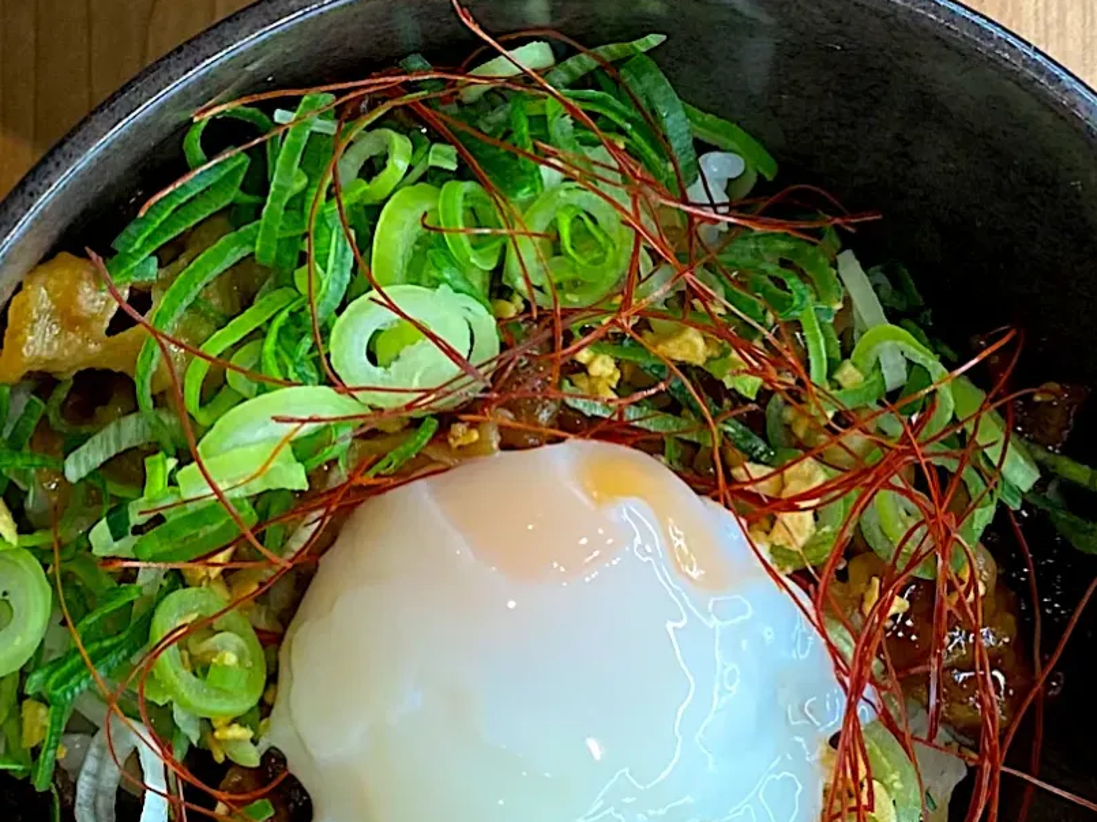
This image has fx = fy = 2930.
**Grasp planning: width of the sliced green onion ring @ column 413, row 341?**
roughly 0.5 in

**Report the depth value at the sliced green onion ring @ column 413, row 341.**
roughly 11.8 in

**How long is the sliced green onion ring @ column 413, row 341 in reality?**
roughly 0.7 in

